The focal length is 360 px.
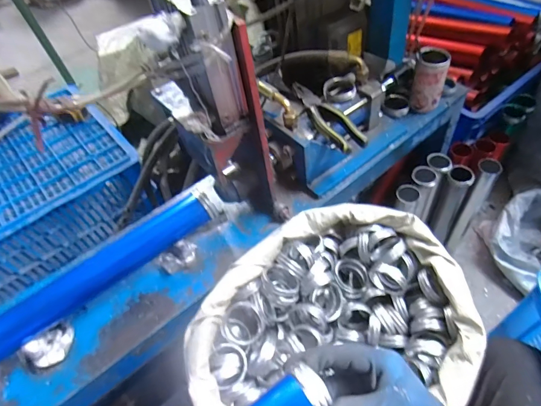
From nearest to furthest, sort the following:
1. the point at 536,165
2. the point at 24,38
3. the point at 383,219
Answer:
1. the point at 383,219
2. the point at 536,165
3. the point at 24,38

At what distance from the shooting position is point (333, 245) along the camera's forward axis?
0.579 metres

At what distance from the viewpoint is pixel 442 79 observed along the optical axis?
0.666 m

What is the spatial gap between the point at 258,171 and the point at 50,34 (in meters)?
2.027

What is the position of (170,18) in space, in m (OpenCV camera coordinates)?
(-0.090, -0.170, 0.345)

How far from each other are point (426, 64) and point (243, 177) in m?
0.410

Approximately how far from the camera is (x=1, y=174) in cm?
92.8

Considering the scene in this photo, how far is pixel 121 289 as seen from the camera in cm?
56.4

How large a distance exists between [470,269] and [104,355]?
973mm

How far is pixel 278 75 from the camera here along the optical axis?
2.899ft

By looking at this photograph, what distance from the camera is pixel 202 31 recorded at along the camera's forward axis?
0.361 metres

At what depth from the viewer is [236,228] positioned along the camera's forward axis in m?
0.612

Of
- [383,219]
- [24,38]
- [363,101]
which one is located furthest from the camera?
[24,38]

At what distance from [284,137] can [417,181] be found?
0.390m

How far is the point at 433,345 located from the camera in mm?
449

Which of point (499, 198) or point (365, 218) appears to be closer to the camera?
point (365, 218)

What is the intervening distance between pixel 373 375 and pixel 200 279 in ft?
1.064

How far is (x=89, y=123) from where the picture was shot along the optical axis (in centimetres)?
100.0

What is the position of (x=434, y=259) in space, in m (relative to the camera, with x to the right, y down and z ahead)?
(0.234, 0.080, 0.484)

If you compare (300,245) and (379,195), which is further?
(379,195)

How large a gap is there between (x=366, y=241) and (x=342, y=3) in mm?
520

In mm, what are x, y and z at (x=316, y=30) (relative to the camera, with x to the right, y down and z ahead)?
(98, -359, 750)

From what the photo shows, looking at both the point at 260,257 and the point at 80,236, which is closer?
the point at 260,257
